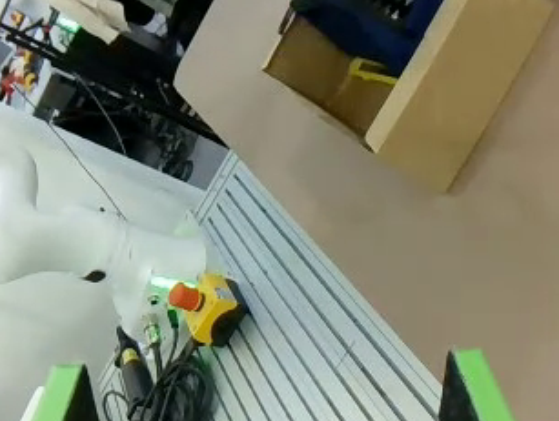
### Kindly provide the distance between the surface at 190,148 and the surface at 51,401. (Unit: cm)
roughly 324.9 cm

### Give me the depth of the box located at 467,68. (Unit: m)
Somewhere near 0.478 m.

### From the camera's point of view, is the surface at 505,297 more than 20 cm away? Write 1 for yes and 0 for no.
1

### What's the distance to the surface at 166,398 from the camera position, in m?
About 0.984 m from the camera.

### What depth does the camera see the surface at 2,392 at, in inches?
Approximately 91.4 in.

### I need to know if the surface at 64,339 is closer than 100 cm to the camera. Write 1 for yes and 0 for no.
0

